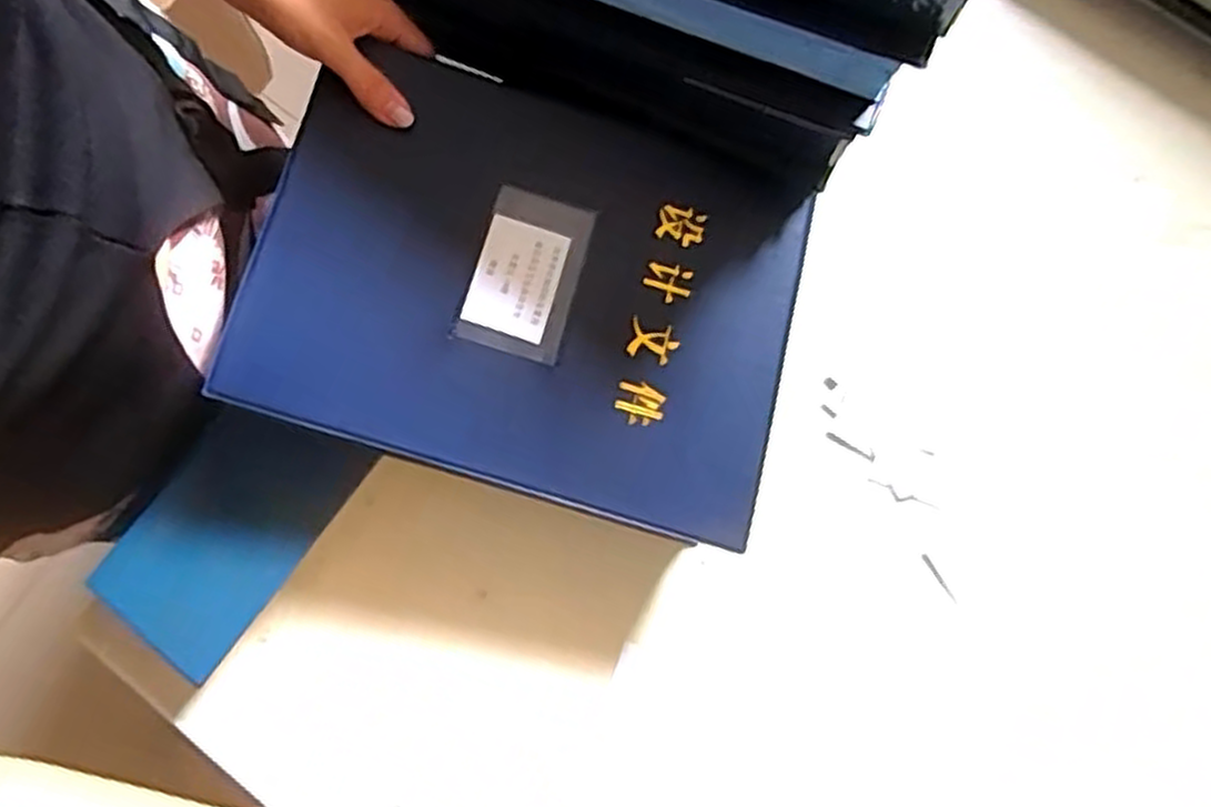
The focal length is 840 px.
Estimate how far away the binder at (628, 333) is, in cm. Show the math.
Edges: (265, 221), (780, 379)
Physical size ≈ 31.5 cm
Size in the image = √((780 − 265)² + (379 − 221)²) = 539 px
Distance from the camera = focal length × physical size ÷ size in the image = 840 × 31.5 ÷ 539 = 49.1 cm
